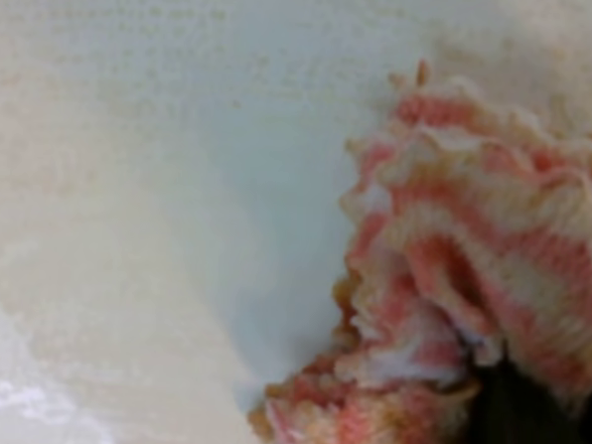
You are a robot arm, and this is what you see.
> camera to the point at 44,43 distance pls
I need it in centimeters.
11.1 cm
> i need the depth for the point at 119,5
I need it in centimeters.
10.8 cm
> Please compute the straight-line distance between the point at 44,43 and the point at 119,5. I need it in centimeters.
1.6 cm
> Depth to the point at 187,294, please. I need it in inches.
4.8 in
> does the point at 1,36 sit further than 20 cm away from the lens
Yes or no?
no
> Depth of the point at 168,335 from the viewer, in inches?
4.9 in
